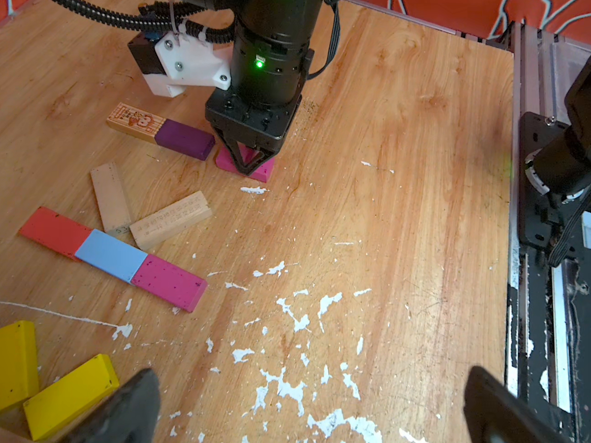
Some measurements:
Scanning the image column by column from right to left, which do you reach first, the red block @ x=49, y=228 or the pink block @ x=159, y=278? The pink block.
In the camera image, which side of the pink block @ x=159, y=278, left or right, is the one farther from the gripper? Left.
Where would you grab the red block @ x=49, y=228, its left or right side, to pull it out toward the nearest side edge of the image? Left.
